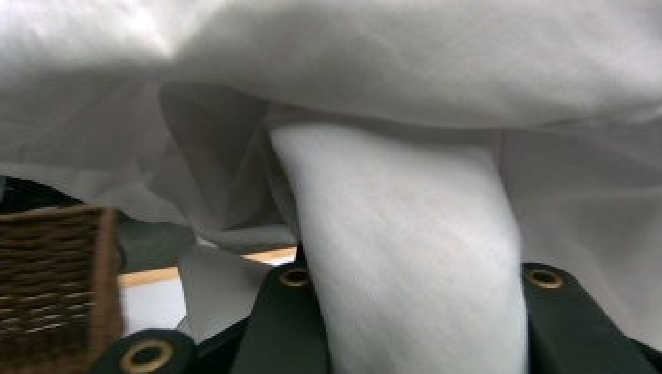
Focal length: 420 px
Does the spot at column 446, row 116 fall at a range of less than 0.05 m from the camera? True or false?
false
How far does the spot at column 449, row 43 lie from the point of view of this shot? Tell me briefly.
It's about 0.061 m away.
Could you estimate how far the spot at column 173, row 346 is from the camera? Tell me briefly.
It's about 0.068 m away.
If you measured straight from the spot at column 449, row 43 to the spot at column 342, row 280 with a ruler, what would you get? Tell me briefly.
That's roughly 0.040 m.
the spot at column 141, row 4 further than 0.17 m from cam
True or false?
false
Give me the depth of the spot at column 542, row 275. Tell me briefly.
0.078 m from the camera.
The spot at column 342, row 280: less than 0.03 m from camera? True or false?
false
